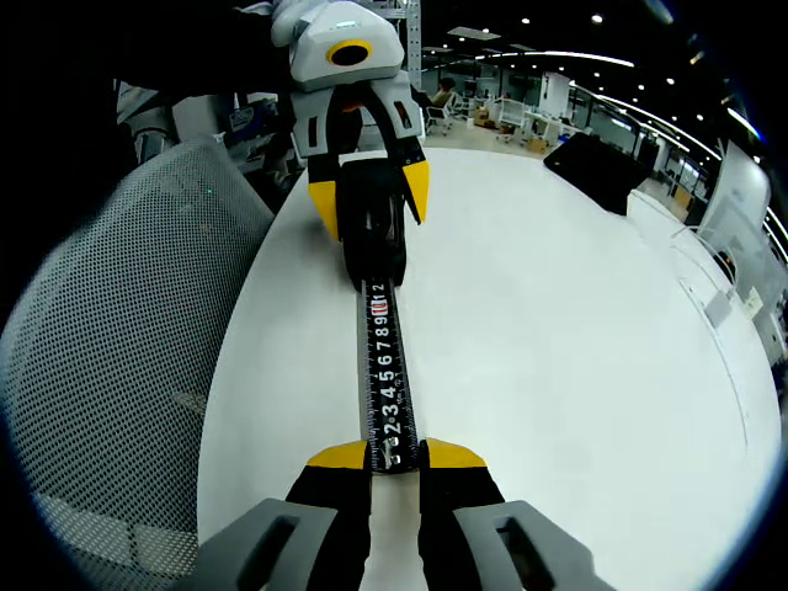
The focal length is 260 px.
The black numbered blade width?
A: 2 centimeters
B: 1 centimeter
A
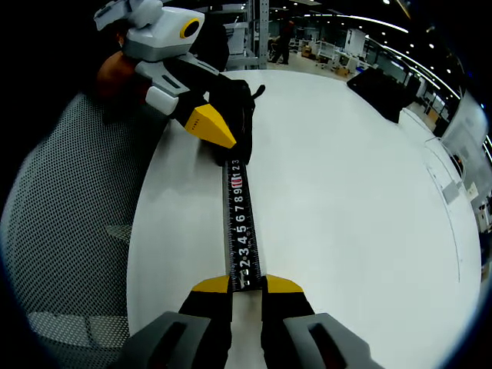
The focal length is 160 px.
The tape measure width?
2 centimeters.
